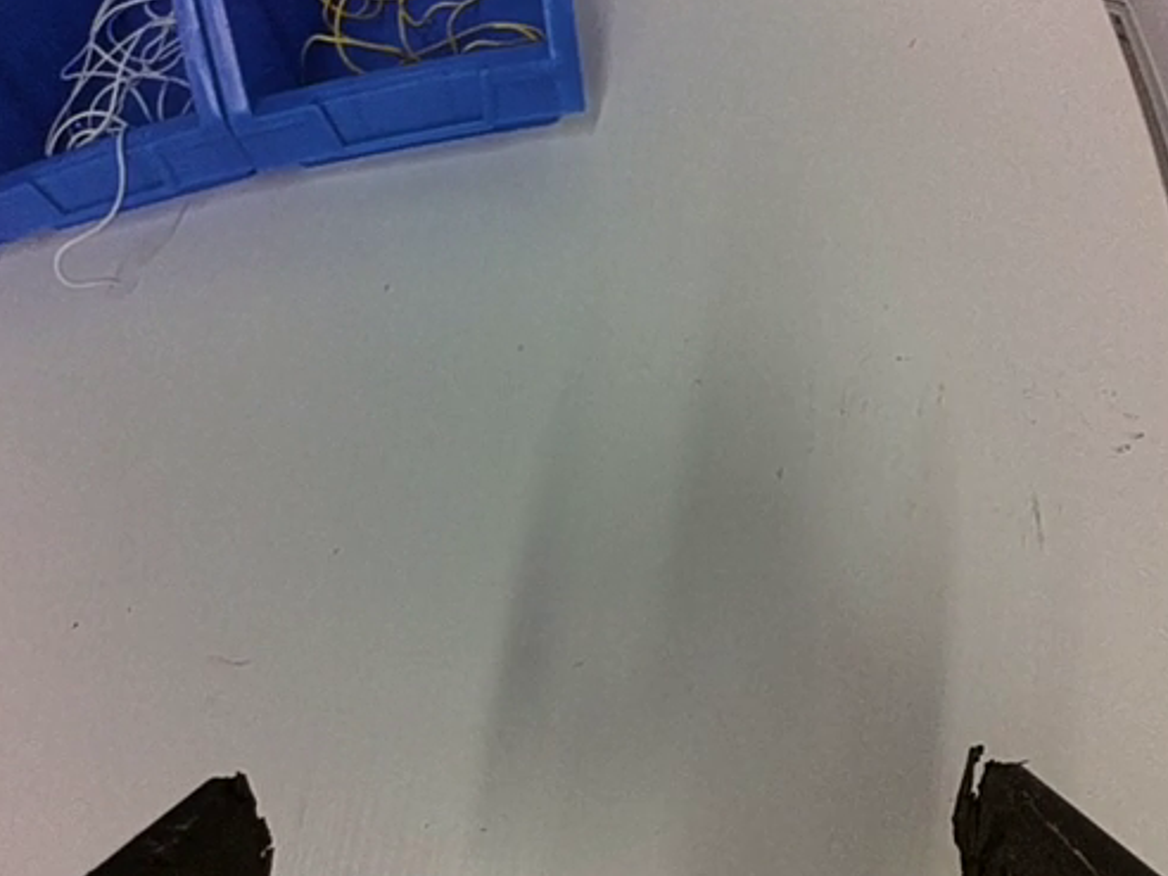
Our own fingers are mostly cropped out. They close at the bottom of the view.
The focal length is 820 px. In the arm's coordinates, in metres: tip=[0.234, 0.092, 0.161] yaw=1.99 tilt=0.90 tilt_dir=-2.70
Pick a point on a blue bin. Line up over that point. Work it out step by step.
Blue bin: at (302, 110)
Spot straight below the gripper: (633, 798)
Error right in the picture ≈ -0.130 m
Error up in the picture ≈ 0.259 m
Picture right, in the arm's axes = (cos(yaw), sin(yaw)) = (cos(1.99), sin(1.99)) = (-0.407, 0.913)
Picture up, in the arm's axes = (-sin(yaw), cos(yaw)) = (-0.913, -0.407)
Move = error right * picture right + error up * picture up = -0.130 * (-0.407, 0.913) + 0.259 * (-0.913, -0.407) = (-0.184, -0.224) m
Goal = tip + move = (0.234, 0.092) + (-0.184, -0.224) = (0.050, -0.132) m
Distance to move = sqrt((-0.184)^2 + (-0.224)^2) = 0.290 m
Lined up before the move (within 0.02 m)? 0.290 >= 0.02, so no
